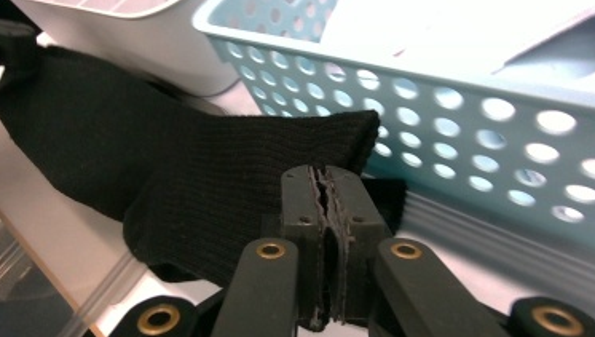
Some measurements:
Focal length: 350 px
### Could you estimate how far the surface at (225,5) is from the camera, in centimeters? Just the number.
18.0

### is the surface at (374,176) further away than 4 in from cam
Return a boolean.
True

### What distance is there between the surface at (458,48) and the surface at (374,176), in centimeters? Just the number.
9.4

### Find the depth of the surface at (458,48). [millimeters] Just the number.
209

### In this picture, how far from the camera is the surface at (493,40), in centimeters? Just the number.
20.2

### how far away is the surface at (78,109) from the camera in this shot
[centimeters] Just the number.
21.5

